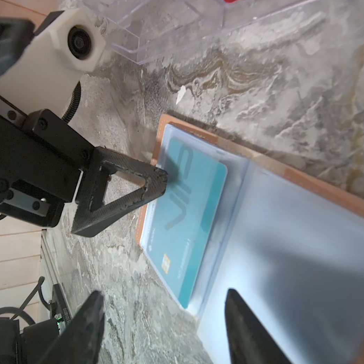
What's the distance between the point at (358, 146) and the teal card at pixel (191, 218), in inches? 3.3 inches
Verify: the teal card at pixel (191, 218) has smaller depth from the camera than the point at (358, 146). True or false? false
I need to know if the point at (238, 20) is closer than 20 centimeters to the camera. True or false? true
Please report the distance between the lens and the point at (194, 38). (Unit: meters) 0.149 meters
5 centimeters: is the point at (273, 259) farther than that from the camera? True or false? true
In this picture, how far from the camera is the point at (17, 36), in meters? 0.065 meters
